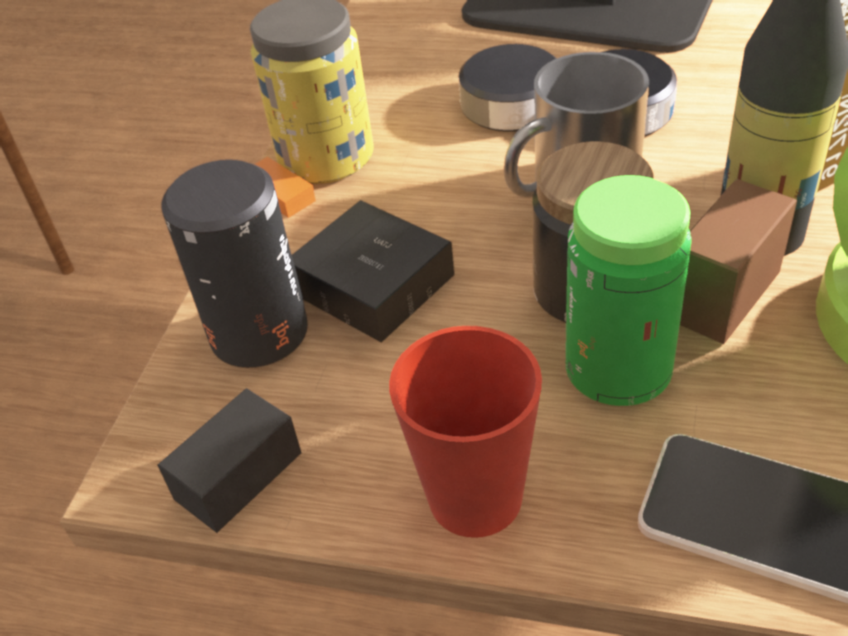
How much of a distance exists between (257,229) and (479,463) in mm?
193

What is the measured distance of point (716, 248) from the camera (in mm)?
573

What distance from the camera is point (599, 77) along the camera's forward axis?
70.0 cm

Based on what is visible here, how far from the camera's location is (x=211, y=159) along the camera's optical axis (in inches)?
91.59

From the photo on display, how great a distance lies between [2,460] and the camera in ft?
5.672

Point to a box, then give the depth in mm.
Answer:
(373, 269), 634 mm

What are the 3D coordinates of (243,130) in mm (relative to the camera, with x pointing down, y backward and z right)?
(-465, -2402, -446)

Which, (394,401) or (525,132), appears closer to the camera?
(394,401)

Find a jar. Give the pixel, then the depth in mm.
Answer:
(312, 89), 691 mm

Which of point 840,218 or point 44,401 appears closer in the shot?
point 840,218

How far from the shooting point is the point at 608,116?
0.639 meters

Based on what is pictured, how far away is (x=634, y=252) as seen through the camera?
19.19 inches

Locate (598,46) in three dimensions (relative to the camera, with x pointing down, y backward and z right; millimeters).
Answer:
(-242, -864, 155)

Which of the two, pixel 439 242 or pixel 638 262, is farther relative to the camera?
pixel 439 242

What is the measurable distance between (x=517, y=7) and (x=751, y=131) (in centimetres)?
37.5

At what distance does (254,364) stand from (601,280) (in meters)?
0.236

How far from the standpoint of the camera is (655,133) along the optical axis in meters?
0.765

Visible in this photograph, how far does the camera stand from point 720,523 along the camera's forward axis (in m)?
0.506

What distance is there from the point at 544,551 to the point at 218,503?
0.178 metres
